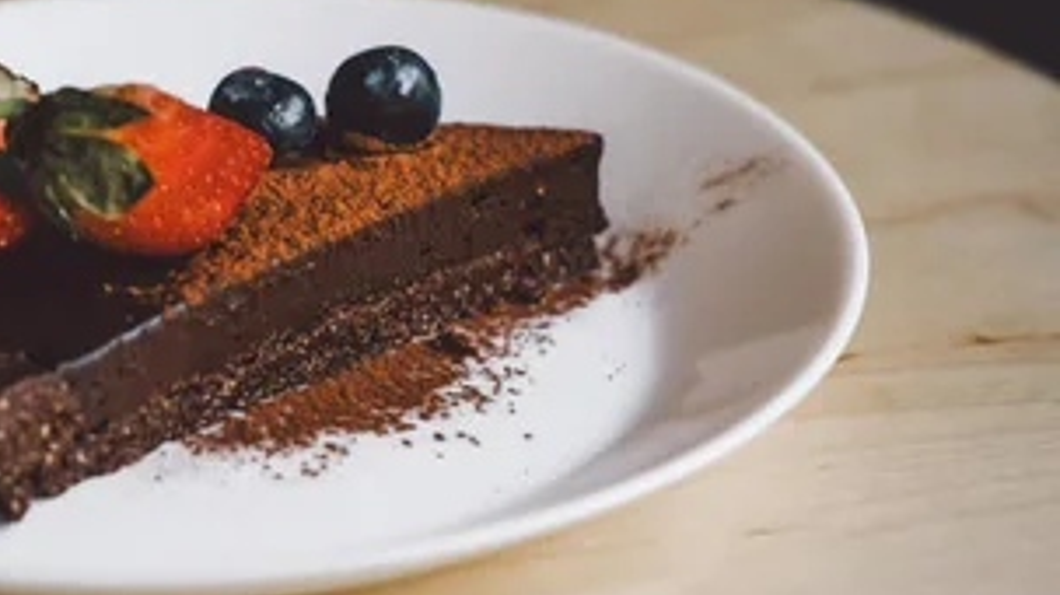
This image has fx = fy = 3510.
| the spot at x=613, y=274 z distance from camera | 54.5 centimetres |
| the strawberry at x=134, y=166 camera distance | 48.9 centimetres |
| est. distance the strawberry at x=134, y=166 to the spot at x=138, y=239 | 1.7 centimetres |
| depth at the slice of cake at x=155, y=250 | 50.7 centimetres |
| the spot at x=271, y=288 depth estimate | 52.6 centimetres |
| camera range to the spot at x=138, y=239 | 50.2 centimetres |
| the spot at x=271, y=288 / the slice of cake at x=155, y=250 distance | 2.6 centimetres |
